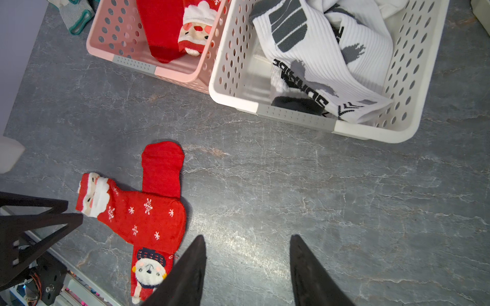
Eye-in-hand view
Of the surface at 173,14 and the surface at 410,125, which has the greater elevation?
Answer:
The surface at 410,125
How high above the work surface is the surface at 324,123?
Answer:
3 in
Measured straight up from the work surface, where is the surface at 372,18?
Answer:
1 in
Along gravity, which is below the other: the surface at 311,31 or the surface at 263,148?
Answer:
The surface at 263,148
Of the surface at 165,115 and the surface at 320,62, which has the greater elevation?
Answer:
The surface at 320,62
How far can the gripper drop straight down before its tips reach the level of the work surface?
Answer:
7 in
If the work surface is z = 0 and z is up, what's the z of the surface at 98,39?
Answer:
3 in
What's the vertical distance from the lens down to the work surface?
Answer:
10 in
